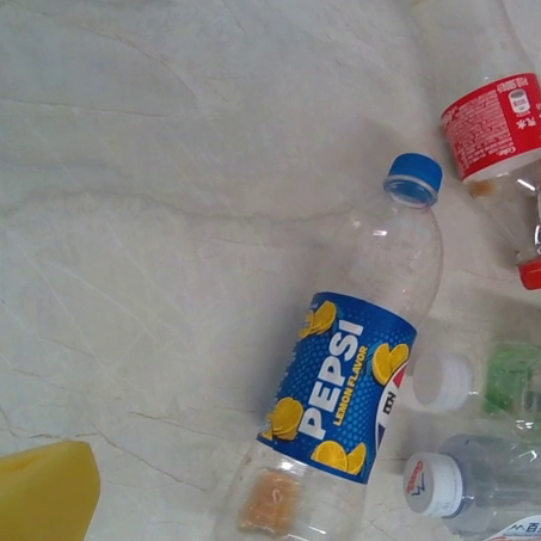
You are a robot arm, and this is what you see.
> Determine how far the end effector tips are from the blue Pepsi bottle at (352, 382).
116 mm
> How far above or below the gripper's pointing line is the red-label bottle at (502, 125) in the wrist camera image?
up by 38 mm
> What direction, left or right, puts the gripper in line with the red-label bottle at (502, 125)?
right
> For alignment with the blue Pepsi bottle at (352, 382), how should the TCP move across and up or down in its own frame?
right by 11 mm, then down by 56 mm
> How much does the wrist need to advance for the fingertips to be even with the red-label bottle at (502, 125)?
217 mm
